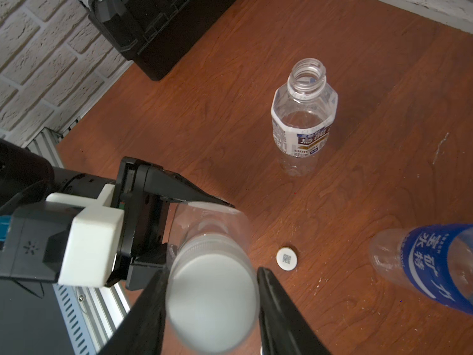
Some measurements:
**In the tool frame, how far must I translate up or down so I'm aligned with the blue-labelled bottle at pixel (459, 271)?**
The TCP, moving up or down in the gripper frame to center on the blue-labelled bottle at pixel (459, 271), needs to go 41 millimetres down.

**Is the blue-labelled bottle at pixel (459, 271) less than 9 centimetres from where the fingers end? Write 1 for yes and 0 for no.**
0

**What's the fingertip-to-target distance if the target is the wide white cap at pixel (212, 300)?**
From the fingertips, the distance to the wide white cap at pixel (212, 300) comes to 16 millimetres.

